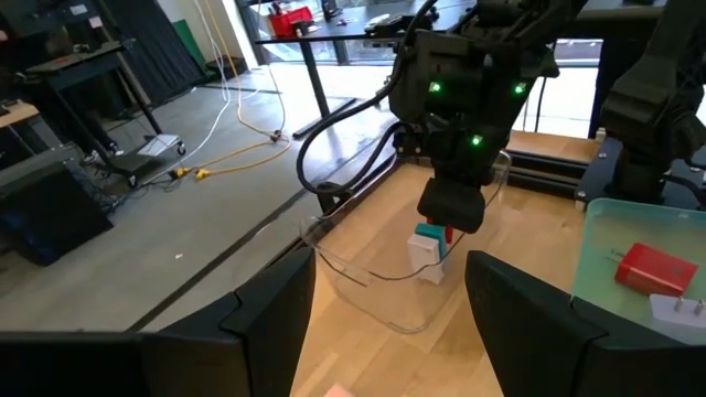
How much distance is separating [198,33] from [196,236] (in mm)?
3932

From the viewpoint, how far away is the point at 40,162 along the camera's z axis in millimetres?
2285

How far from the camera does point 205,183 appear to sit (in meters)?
2.72

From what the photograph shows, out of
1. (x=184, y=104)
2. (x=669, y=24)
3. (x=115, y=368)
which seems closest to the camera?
(x=115, y=368)

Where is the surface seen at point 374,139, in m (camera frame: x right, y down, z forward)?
(0.137, -0.474, 2.705)

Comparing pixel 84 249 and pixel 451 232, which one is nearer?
pixel 451 232

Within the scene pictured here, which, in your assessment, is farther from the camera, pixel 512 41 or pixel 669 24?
pixel 669 24

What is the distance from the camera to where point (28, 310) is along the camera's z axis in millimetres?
1963

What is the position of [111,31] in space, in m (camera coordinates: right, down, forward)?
(-1.819, -1.272, 2.629)

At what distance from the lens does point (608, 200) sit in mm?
405

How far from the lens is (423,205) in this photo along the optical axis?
0.36 meters

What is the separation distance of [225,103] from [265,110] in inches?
33.02

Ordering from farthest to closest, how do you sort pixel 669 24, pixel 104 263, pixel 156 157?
1. pixel 156 157
2. pixel 104 263
3. pixel 669 24

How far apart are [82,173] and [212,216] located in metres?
0.99

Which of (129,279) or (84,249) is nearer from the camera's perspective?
(129,279)

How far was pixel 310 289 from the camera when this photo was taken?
0.328 ft

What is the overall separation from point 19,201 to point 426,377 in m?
2.73

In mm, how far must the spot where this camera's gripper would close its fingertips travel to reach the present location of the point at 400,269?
383

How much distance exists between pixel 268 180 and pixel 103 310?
1.23 m

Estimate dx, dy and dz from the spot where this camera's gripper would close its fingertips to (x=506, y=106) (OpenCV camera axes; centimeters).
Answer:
(12.4, -10.5, 20.8)

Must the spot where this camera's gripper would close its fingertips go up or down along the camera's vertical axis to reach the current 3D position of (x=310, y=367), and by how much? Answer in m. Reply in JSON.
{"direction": "down", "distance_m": 0.166}

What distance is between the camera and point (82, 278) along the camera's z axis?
209.3 cm

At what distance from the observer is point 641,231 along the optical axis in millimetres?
410

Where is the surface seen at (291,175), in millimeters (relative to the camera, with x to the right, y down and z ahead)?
(-458, -187, 2536)

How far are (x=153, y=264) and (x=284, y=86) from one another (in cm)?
280.5

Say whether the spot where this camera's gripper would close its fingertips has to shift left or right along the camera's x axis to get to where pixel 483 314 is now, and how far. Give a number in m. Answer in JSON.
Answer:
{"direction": "right", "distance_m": 0.023}

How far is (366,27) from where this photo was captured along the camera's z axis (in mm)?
1957
